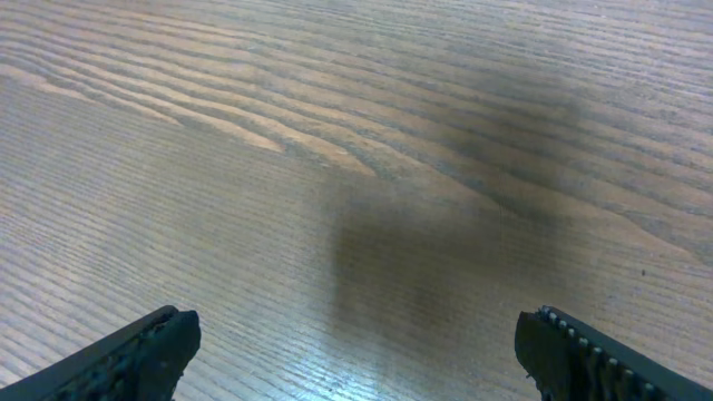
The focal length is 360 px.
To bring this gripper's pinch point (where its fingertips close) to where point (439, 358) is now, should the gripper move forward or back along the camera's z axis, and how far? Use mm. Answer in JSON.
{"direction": "forward", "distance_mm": 78}

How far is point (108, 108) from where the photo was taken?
9.93 inches

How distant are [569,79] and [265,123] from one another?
18.5 cm

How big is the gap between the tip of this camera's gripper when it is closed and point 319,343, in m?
0.10

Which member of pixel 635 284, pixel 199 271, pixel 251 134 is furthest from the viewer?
pixel 251 134

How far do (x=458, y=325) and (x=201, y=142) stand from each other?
0.19 meters

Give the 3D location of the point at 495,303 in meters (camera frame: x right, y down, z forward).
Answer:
(0.067, 0.050, 0.178)

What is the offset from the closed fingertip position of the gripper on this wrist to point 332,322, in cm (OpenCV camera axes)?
(-1.3, 2.9, 9.1)

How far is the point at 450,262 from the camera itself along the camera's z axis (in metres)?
0.19

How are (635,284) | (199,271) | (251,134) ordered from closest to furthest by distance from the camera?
(635,284) → (199,271) → (251,134)

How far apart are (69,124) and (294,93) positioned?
0.16 metres

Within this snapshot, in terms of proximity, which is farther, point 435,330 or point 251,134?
point 251,134

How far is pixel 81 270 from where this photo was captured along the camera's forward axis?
0.21 meters

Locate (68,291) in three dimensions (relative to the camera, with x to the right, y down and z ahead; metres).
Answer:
(-0.172, 0.053, 0.212)

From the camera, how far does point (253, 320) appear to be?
192mm

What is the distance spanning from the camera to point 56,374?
0.06 m

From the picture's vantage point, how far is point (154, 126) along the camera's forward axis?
0.24 metres

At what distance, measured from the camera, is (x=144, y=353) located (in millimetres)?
73

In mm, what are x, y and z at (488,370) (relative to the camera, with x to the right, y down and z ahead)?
(61, 79, 169)

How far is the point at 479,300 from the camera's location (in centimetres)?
17.9

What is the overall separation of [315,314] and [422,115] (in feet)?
0.42

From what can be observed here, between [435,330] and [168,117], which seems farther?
[168,117]

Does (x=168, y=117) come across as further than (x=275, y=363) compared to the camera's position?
Yes

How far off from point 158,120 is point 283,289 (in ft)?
0.48

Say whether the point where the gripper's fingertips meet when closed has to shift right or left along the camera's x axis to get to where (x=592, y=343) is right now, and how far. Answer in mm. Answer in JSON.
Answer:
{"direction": "right", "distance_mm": 48}

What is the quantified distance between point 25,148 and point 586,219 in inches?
14.19

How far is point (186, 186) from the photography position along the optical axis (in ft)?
0.73
